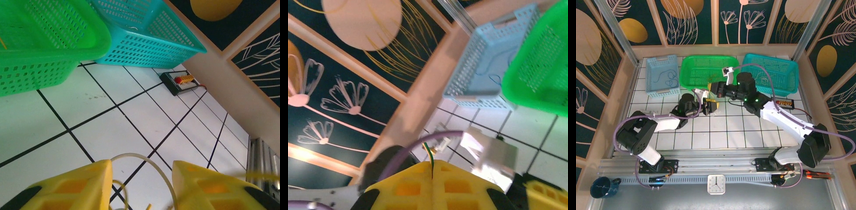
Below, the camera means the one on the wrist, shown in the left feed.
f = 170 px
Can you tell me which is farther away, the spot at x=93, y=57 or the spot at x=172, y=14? spot at x=172, y=14
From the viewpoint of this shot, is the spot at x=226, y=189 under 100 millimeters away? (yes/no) yes
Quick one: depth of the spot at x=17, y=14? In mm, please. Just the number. 292
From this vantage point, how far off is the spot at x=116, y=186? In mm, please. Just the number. 216
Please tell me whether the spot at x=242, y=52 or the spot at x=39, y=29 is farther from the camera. spot at x=242, y=52
